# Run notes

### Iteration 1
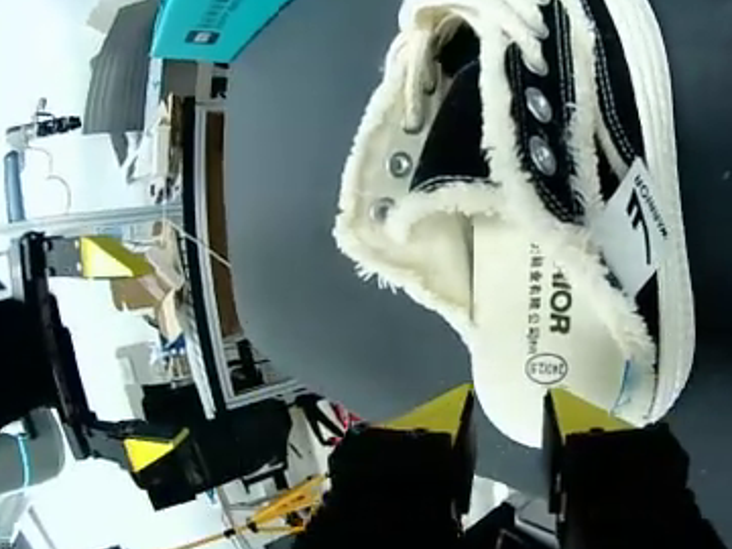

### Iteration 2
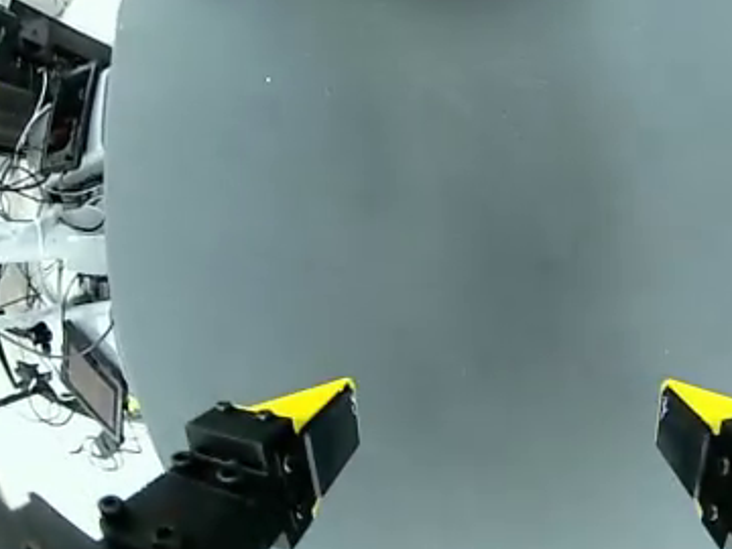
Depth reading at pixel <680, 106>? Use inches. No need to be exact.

7 in

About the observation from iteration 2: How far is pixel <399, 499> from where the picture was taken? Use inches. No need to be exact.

9 in

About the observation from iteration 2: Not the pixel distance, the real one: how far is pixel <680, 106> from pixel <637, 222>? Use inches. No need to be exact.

3 in

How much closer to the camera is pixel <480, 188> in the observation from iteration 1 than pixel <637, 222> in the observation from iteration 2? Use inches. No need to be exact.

3 in

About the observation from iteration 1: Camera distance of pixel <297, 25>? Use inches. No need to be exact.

16 in

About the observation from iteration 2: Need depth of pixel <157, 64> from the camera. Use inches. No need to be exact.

10 in

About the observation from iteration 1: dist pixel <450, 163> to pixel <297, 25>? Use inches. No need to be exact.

16 in

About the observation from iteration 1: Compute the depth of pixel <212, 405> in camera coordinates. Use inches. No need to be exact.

53 in

